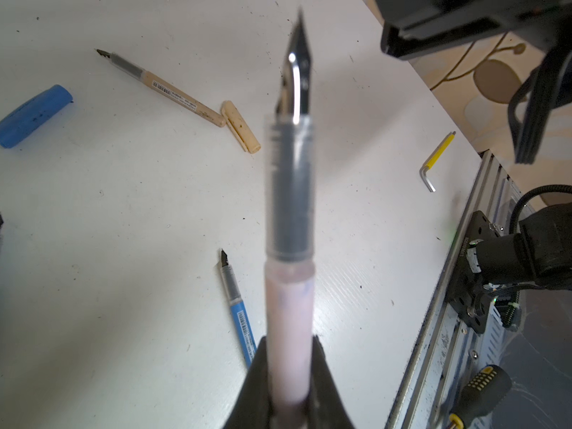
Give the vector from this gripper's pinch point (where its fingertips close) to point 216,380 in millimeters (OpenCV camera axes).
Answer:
(-54, 69, 91)

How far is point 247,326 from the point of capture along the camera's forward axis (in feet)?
0.656

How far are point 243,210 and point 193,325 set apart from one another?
10.3 centimetres

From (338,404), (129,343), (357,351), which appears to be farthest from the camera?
(357,351)

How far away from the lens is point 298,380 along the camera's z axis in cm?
6.6

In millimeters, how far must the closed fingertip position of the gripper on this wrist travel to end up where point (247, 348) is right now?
118

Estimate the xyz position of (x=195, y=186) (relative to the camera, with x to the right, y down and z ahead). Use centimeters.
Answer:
(-8.4, -2.5, 22.4)

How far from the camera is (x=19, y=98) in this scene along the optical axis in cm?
18.6

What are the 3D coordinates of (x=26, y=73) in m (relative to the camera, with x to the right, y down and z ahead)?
(-0.208, -0.106, 0.194)

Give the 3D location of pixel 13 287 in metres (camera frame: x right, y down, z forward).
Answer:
(-0.173, 0.043, 0.154)

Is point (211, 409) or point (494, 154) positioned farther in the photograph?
point (494, 154)

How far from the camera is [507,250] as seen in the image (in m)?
0.322

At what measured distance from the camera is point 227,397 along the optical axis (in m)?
0.185

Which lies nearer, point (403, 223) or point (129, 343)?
point (129, 343)

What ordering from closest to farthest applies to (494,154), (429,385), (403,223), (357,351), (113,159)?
1. (113,159)
2. (357,351)
3. (429,385)
4. (403,223)
5. (494,154)

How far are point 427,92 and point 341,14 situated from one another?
228 millimetres

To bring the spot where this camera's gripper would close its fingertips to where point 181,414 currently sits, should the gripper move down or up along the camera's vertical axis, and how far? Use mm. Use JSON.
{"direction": "down", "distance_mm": 81}

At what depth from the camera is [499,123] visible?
51.3 cm

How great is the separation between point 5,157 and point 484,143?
0.770 metres

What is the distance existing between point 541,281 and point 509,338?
0.120 meters

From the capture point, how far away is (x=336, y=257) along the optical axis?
10.56 inches

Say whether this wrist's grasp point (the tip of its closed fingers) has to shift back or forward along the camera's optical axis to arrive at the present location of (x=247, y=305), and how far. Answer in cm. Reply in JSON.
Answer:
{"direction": "forward", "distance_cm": 11.8}

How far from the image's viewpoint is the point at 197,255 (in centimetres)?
20.7

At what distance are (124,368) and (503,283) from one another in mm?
454

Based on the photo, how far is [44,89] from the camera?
0.640ft

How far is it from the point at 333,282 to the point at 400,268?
108 mm
